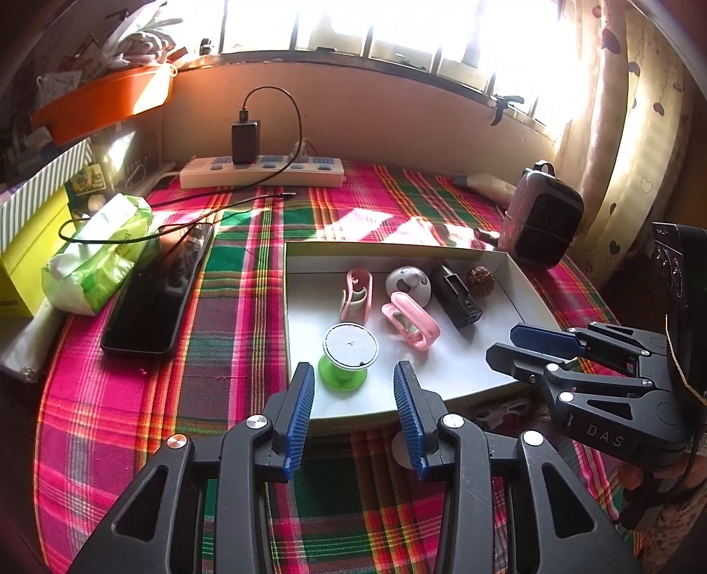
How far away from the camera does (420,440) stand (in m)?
0.072

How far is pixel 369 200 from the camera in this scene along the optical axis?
37.3 centimetres

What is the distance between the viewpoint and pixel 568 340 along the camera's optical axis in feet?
0.458

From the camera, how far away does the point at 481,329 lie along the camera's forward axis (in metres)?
0.232

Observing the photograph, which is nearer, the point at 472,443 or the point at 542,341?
the point at 472,443

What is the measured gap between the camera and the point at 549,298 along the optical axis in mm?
295

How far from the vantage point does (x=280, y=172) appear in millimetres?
347

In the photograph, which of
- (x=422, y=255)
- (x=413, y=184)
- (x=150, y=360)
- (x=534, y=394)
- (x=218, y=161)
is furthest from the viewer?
(x=413, y=184)

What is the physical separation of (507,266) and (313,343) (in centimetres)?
22.8

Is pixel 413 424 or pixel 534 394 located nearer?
pixel 413 424

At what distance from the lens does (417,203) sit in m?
0.402

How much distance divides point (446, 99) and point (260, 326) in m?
0.545

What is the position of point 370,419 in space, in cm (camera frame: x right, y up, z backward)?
(0.9, -6.4, -13.6)

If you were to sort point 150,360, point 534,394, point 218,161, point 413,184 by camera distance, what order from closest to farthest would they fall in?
point 150,360 < point 534,394 < point 218,161 < point 413,184

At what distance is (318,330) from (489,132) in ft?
1.903

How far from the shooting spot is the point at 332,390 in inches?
6.72

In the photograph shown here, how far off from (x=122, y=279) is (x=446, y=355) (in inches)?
11.72

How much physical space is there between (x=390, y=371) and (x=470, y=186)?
46.2 cm

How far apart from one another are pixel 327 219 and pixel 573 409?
0.301 meters

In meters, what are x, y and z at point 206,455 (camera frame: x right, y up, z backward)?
(-0.045, -0.047, -0.064)

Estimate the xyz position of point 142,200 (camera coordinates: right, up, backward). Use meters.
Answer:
(-0.233, 0.110, -0.220)

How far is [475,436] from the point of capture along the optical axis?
6.9 centimetres

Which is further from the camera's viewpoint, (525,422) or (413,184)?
(413,184)
